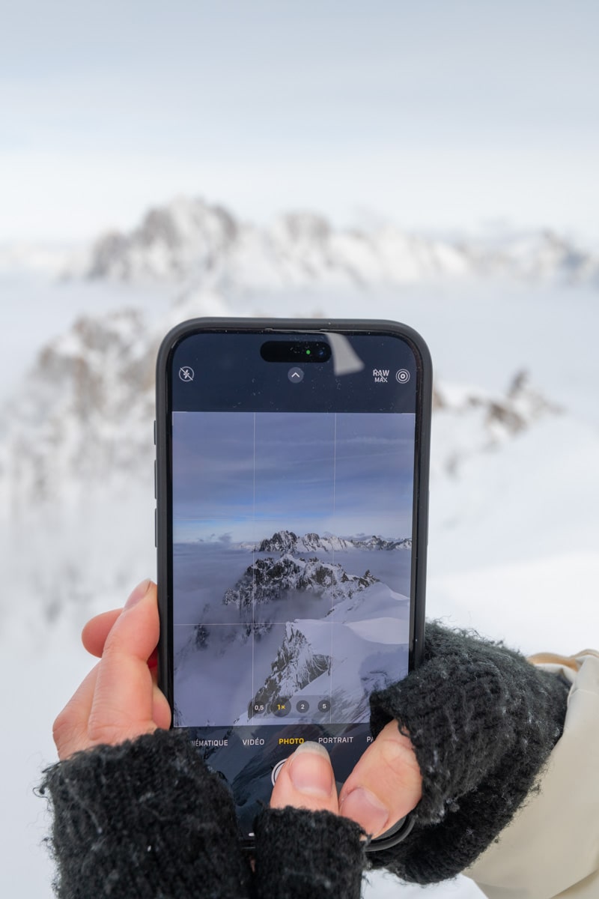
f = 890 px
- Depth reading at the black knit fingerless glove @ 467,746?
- Close to 9.7 inches.
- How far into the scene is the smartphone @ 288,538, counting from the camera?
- 10.5 inches or so.
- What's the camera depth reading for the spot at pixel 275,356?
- 10.7 inches, roughly.
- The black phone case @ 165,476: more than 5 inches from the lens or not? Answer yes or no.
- Yes.
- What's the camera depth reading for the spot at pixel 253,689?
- 10.6 inches, roughly.
